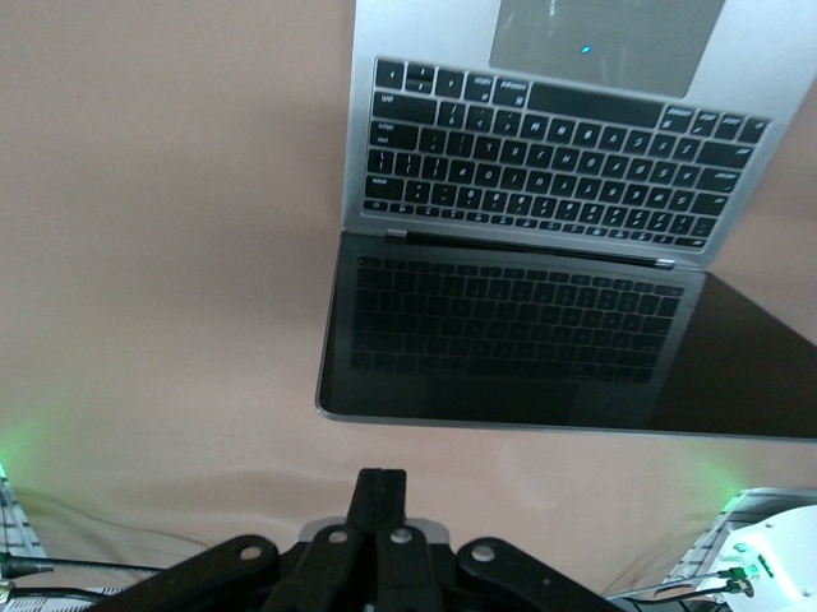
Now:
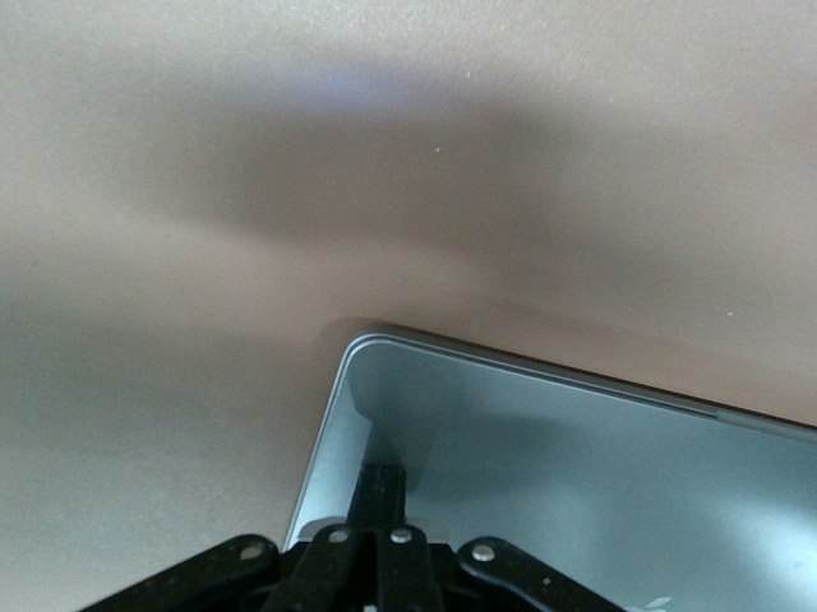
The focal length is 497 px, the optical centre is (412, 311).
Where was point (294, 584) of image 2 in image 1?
on the gripper
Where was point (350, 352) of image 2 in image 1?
out of view
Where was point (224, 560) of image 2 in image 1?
on the gripper
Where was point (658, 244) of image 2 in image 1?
out of view
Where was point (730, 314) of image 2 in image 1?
out of view
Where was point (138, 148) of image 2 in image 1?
out of view
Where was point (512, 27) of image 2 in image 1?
out of view
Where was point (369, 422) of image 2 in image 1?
out of view
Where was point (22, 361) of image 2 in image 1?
out of view
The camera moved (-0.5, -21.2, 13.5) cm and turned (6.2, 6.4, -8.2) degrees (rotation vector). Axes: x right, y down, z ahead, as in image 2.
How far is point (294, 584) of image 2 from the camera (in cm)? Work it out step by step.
Same point in image 1: it moves with the camera, so can't triangulate
Estimated depth ≈ 9.2 cm
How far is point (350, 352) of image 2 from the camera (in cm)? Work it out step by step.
Same point in image 1: out of view, so can't triangulate
Estimated depth ≈ 14.1 cm
